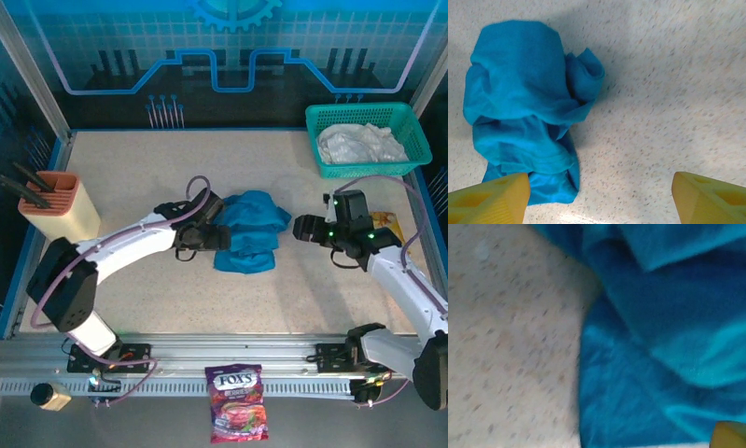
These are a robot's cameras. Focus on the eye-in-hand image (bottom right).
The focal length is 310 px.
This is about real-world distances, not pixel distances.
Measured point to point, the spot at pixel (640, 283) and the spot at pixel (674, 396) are 7.2 centimeters apart.
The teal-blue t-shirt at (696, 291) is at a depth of 12.6 centimeters.
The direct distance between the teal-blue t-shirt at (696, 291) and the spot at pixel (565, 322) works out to 7.1 centimeters.
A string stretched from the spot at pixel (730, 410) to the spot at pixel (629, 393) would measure 5.2 centimeters.
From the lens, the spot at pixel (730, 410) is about 17.1 centimeters away.
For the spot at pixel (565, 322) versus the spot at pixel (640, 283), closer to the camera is the spot at pixel (640, 283).
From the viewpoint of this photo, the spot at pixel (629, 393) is 18.0 centimeters away.
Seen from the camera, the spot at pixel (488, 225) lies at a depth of 15.2 centimeters.
